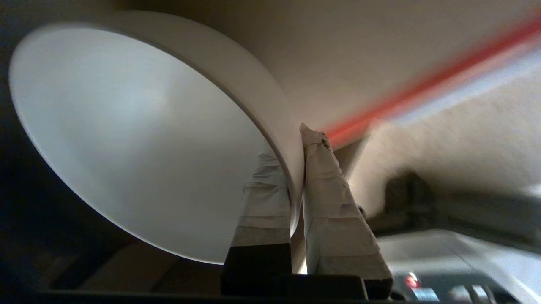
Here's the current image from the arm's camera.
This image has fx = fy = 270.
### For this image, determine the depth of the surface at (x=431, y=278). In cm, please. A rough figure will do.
Close to 48 cm.

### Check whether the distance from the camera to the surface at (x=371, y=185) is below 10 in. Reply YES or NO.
NO.

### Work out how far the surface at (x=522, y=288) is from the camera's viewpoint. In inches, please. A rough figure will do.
It's 16 in away.

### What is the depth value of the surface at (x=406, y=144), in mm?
I'd say 640 mm.

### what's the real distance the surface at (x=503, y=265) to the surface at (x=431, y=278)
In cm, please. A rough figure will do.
Roughly 12 cm.

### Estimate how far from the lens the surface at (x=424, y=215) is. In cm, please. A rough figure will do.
Depth: 48 cm.

